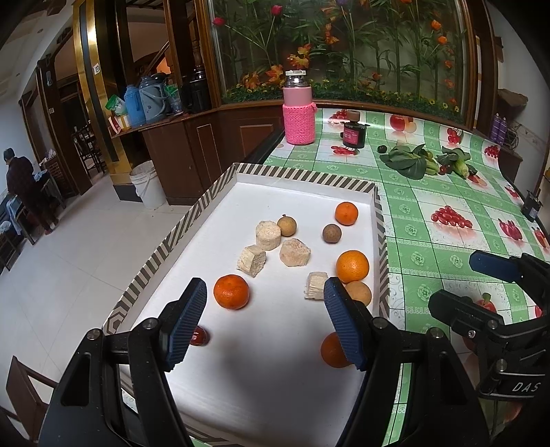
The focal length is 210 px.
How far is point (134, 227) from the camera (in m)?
1.574
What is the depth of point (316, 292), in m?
0.177
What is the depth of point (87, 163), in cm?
301.5
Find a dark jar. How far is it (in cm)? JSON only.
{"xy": [354, 134], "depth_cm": 43.7}
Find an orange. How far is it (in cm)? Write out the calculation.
Location: (232, 294)
Edges: (213, 292), (249, 292)
Span in the image = 249 - 213 = 36 px
Real span ~ 3.1 cm
Depth = focal length * real span / span in the image = 210 * 3.1 / 36 = 18.1 cm
